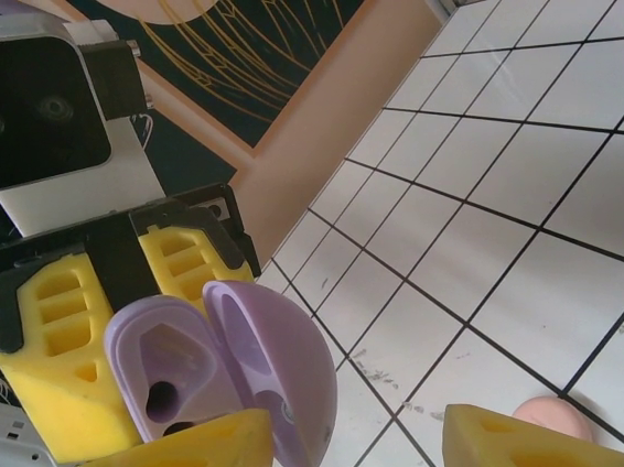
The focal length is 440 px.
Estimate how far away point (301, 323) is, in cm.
9.2
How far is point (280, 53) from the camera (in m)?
0.673
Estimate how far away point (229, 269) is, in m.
0.128
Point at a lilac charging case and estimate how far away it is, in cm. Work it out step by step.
Pixel: (256, 335)
Edges: (106, 338), (336, 395)
Span in the image = √((336 - 106)² + (395 - 338)²) = 237 px
True span ≈ 4.9 cm
Depth = focal length · true span / span in the image = 440 · 4.9 / 237 = 9.1 cm
